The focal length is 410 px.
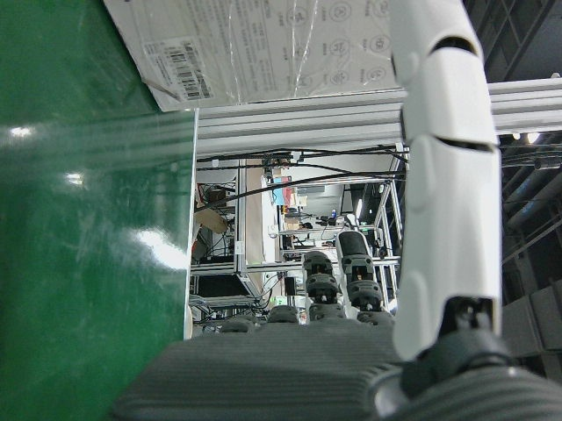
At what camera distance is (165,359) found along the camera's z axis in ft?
0.31

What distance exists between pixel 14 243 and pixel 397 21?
0.378 ft

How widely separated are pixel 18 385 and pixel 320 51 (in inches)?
7.52

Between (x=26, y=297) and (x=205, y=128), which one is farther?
(x=205, y=128)

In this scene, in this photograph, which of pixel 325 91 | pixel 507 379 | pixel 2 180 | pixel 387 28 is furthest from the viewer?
pixel 325 91

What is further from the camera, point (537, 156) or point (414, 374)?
point (537, 156)

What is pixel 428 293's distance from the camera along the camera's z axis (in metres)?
0.07

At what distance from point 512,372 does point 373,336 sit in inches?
1.55

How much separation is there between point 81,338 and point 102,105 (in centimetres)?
10.2

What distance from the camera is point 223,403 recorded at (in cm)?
8.0

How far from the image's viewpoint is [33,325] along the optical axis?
121 millimetres

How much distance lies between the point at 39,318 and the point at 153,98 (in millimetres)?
170

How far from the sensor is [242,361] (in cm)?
9.1

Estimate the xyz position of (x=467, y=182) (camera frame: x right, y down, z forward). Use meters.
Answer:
(0.032, -0.005, 0.069)

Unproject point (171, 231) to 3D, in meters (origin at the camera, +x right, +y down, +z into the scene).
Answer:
(-0.076, 0.013, 0.280)

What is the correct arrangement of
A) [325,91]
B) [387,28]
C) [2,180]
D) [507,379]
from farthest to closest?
[325,91]
[387,28]
[2,180]
[507,379]

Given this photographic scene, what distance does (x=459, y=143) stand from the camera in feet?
0.23

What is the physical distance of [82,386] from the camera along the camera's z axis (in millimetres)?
147

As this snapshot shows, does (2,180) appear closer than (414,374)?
No

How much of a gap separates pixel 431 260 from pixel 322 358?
0.119 ft

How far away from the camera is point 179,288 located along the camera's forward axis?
288mm

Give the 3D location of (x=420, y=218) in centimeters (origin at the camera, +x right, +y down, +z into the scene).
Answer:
(2.5, 0.1, 7.3)

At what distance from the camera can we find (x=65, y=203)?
5.62 inches
